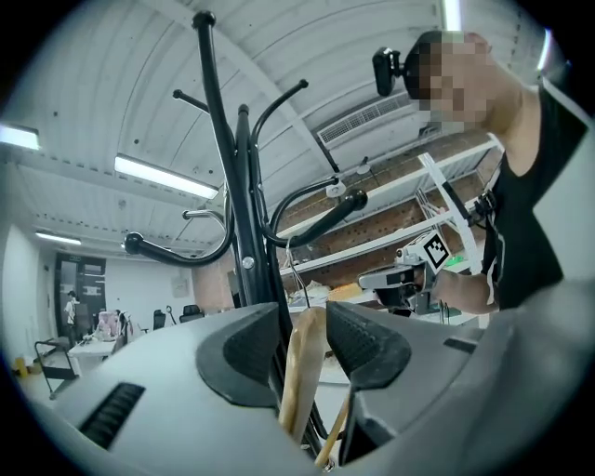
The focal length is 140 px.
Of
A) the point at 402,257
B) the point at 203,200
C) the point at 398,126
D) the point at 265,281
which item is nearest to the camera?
the point at 265,281

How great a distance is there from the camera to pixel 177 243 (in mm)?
3188

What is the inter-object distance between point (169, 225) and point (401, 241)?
4.292 meters

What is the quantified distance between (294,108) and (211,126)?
90.2 cm

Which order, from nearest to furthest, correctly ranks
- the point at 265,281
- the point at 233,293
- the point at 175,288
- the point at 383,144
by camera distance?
1. the point at 265,281
2. the point at 383,144
3. the point at 233,293
4. the point at 175,288

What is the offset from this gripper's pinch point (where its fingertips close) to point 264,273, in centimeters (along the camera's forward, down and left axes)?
(3.6, -1.3, 4.5)

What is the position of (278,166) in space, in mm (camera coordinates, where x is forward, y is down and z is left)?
(1993, -1059, 312)

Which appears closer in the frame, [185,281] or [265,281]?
[265,281]

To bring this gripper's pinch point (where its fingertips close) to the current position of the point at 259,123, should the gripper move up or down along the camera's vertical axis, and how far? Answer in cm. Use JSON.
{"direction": "up", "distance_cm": 26.5}

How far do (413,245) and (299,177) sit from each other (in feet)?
7.566

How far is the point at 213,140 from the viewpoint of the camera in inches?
50.41

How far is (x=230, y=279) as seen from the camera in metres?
2.489

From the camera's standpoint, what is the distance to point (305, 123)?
1398mm

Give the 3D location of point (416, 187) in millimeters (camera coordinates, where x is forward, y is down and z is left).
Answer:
(1247, -547, -1297)

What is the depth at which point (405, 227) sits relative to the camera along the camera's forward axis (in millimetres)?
1515

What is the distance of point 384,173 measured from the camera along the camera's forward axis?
1714 mm

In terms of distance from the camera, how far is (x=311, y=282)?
1.788m

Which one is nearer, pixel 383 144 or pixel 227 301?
pixel 383 144

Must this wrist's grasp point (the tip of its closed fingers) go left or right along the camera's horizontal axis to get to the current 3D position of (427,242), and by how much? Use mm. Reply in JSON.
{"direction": "right", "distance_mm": 253}

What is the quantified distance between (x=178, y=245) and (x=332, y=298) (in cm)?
418.4

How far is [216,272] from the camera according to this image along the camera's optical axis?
3514mm

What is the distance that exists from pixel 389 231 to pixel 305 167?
5.131 feet

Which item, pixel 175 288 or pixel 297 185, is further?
pixel 175 288

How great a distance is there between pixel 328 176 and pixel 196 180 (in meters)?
1.853

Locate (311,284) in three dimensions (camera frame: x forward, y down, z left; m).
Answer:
(1.740, 0.609, -0.165)

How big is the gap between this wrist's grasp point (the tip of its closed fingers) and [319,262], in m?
1.246

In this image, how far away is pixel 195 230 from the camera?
3.052 m
